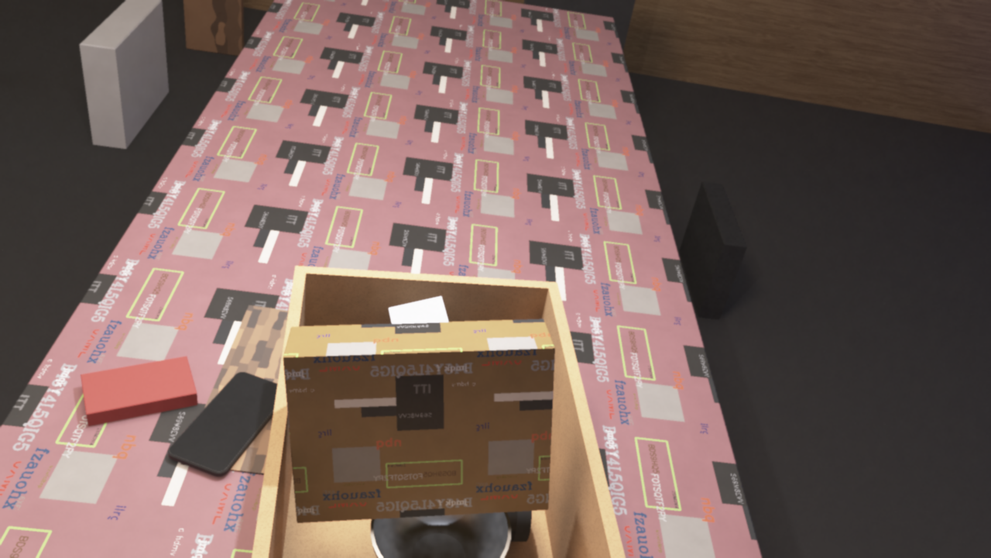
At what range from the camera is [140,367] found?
1031mm

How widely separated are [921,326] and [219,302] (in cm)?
262.8

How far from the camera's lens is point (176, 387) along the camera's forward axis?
1.015m

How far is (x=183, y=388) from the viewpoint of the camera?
3.328ft

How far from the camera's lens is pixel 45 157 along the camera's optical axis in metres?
3.083

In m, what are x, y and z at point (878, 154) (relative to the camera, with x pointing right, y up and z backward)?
(1.808, 0.587, -4.154)

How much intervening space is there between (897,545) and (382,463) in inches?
74.99

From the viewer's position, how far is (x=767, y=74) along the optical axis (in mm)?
4479

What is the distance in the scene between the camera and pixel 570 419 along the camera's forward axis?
0.884 metres

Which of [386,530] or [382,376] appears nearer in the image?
[382,376]

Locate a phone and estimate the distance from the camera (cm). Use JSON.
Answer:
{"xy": [226, 425], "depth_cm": 99.1}

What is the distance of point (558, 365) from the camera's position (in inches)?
37.28

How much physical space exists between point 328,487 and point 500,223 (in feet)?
2.381

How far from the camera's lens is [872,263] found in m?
3.337

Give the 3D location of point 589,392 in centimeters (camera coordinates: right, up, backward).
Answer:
(12.2, -14.7, -114.1)

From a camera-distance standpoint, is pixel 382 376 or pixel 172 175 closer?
pixel 382 376

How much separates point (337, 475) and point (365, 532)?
0.513ft
